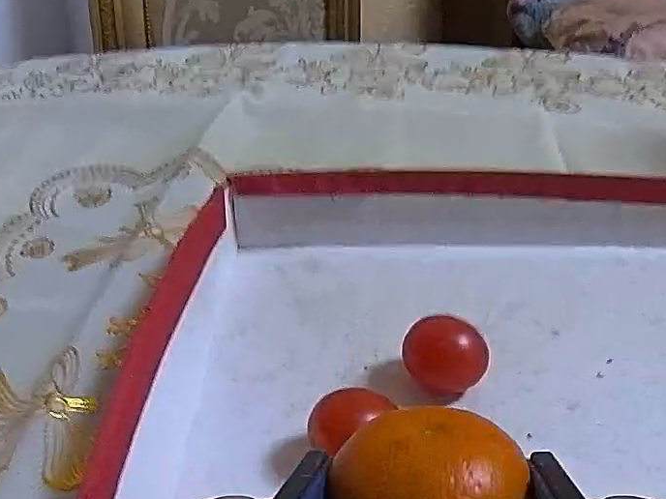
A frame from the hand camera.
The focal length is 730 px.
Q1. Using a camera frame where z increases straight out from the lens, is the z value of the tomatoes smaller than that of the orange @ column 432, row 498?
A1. No

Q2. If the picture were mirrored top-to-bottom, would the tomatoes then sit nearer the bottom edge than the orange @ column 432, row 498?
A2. Yes

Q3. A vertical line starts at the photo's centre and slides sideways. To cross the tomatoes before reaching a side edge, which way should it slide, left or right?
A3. Right

